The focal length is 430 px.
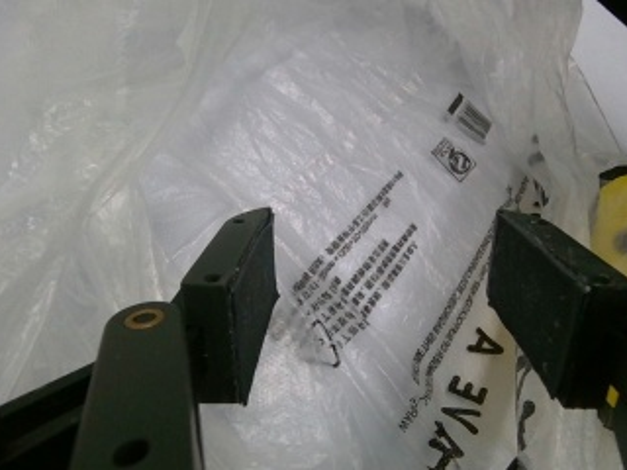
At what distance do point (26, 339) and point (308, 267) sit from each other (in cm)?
8.9

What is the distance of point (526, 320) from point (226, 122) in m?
0.136

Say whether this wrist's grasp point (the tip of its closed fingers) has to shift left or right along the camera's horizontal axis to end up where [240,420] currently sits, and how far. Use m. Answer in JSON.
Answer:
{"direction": "left", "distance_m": 0.039}

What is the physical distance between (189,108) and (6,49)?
0.063m

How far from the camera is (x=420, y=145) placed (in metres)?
0.211

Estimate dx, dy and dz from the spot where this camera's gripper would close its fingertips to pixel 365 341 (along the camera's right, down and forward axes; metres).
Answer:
(0.002, 0.037, 0.044)

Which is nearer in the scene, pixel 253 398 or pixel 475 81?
pixel 253 398

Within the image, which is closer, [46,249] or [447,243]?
[46,249]

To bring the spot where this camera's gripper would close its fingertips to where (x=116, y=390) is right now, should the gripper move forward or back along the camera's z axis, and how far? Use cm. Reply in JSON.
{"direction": "back", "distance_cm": 5.4}

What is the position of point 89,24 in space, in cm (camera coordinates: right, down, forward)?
(-8.9, -8.4, 17.5)

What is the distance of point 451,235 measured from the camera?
193 millimetres

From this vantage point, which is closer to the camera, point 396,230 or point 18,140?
point 18,140

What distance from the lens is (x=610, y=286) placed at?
0.069 meters

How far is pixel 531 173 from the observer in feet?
0.762

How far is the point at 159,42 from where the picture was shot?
183mm

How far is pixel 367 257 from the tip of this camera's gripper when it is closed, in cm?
6.3

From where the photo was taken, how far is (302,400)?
13.8 centimetres

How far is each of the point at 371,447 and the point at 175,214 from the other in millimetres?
103

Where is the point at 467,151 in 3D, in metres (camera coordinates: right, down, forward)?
(0.082, -0.044, 0.221)

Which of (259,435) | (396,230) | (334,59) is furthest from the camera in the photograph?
(334,59)

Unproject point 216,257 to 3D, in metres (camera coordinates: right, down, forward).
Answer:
(-0.019, 0.004, 0.085)

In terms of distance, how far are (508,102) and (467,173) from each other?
2.77 inches

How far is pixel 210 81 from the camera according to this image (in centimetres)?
18.3

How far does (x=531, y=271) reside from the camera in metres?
0.087

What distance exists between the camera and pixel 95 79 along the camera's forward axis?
0.542 ft

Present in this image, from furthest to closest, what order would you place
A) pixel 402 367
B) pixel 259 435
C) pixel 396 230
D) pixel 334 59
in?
pixel 334 59
pixel 396 230
pixel 402 367
pixel 259 435

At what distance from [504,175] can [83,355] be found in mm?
208
